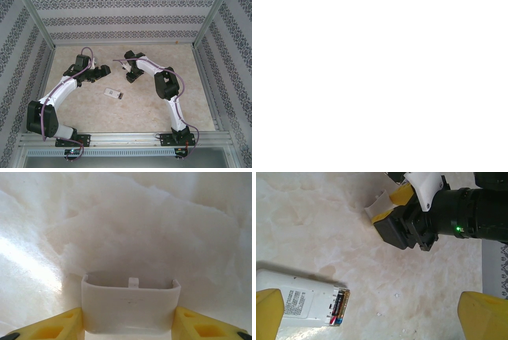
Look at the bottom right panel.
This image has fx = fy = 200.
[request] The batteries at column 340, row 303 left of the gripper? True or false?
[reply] true
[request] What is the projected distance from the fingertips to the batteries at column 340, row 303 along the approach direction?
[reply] Something like 12.4 centimeters.
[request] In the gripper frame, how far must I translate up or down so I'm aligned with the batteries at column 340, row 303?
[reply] Move 13.5 centimeters down.
